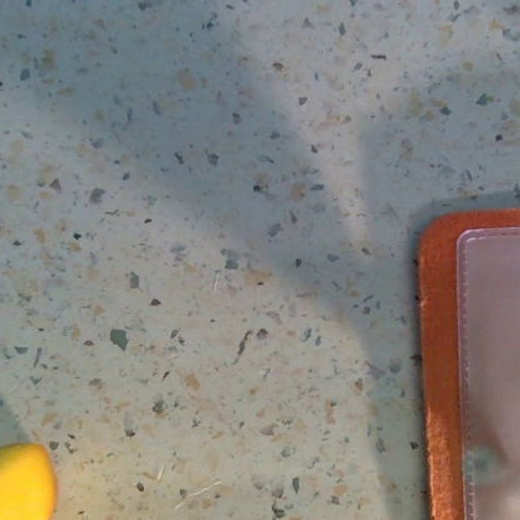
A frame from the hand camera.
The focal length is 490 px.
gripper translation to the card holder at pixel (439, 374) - 0.031 metres to the right, then 0.013 metres up, then 0.016 metres forward
